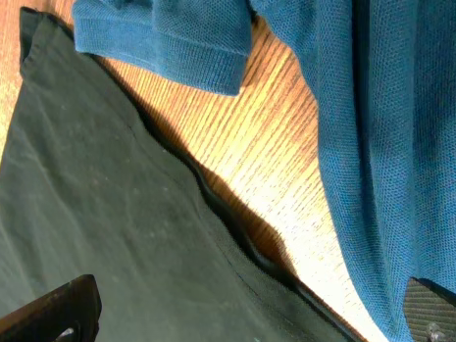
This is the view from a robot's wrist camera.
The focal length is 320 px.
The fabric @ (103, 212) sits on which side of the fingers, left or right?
Left.
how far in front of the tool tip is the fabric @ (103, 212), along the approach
12.6 cm.
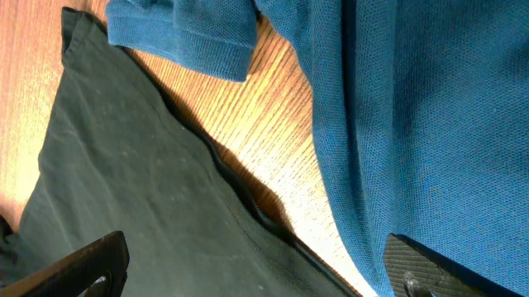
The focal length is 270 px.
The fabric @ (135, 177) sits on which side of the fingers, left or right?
Left.
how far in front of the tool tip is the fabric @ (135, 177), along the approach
12.4 cm.
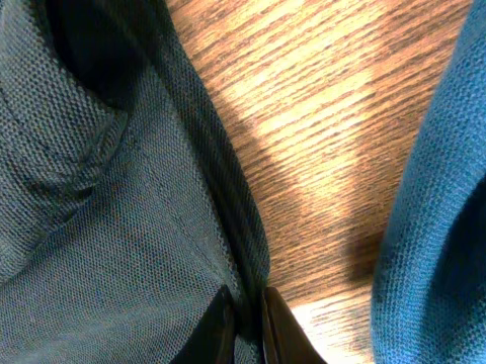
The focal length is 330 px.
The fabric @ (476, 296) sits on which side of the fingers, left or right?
Right.
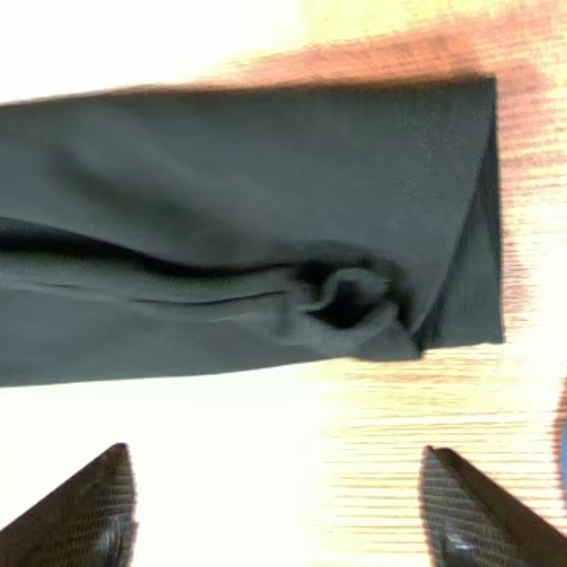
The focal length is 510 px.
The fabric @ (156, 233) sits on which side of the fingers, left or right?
Left.
